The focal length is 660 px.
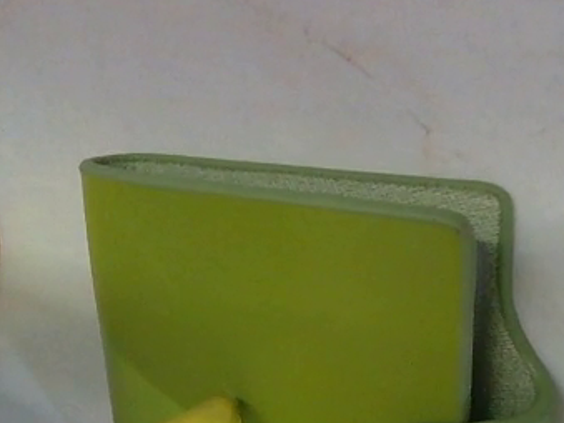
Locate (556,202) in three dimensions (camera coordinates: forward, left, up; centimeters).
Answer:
(8.5, -3.7, 0.1)

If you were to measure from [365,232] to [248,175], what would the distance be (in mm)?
34

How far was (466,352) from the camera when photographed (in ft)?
0.281

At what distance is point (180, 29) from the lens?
0.121 meters

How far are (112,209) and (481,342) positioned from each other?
0.067 metres

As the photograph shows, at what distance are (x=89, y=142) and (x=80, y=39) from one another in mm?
20

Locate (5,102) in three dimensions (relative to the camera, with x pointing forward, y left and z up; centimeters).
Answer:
(15.7, 6.1, 2.4)

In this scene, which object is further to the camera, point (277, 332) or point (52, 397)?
point (52, 397)

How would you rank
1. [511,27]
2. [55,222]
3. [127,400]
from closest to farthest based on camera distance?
[511,27], [127,400], [55,222]

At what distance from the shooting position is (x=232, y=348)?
0.353 feet

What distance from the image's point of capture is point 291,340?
0.100 metres

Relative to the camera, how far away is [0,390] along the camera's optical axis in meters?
0.192

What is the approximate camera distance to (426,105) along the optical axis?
9.5 cm

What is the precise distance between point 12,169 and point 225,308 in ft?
0.263

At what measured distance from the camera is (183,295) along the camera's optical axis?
0.112 metres

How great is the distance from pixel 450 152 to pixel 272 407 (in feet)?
0.162

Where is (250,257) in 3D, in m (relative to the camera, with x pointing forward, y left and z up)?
(0.101, 0.005, -0.007)

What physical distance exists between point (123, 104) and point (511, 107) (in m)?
0.077

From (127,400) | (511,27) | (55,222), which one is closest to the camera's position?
(511,27)

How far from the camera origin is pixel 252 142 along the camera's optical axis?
0.116m

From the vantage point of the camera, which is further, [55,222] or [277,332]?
[55,222]

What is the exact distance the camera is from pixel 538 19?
8.3 cm
